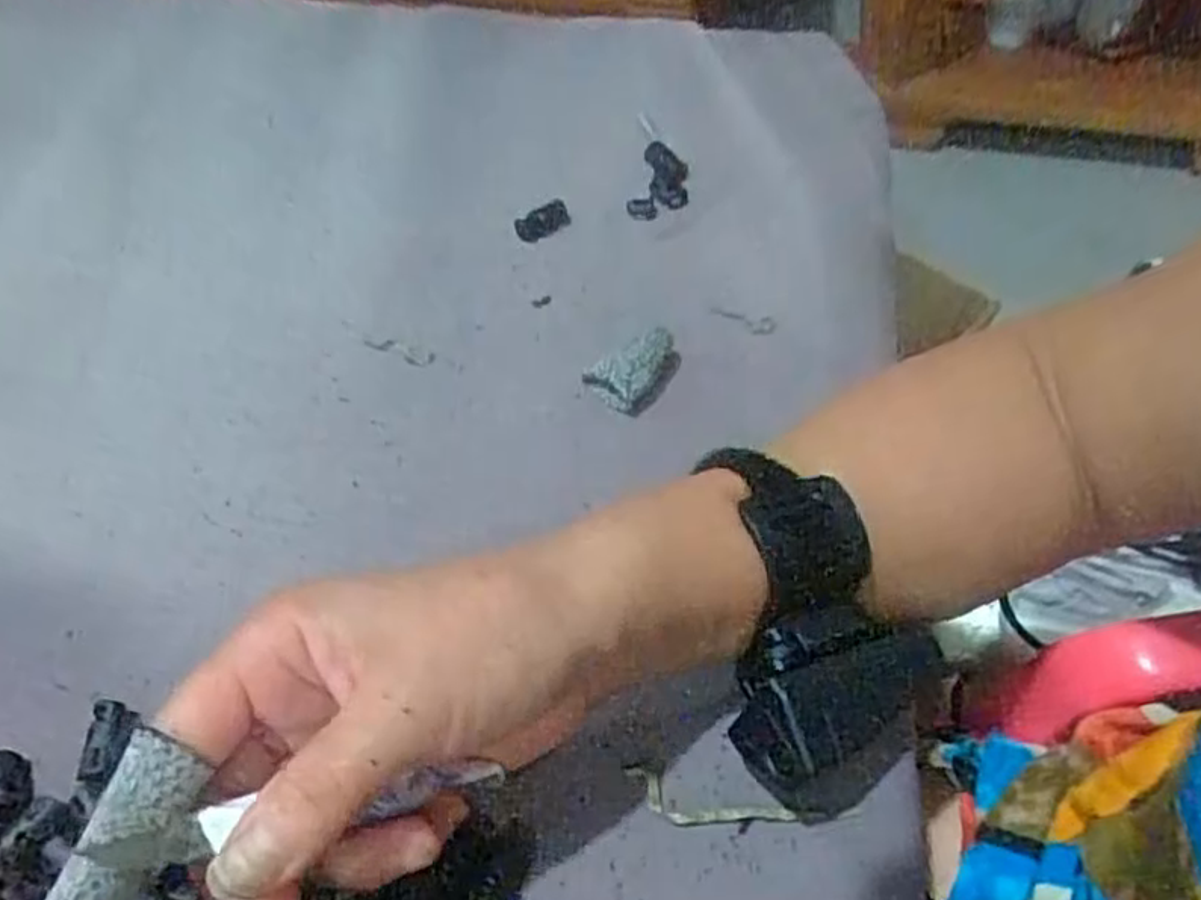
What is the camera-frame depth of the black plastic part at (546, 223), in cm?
47.7
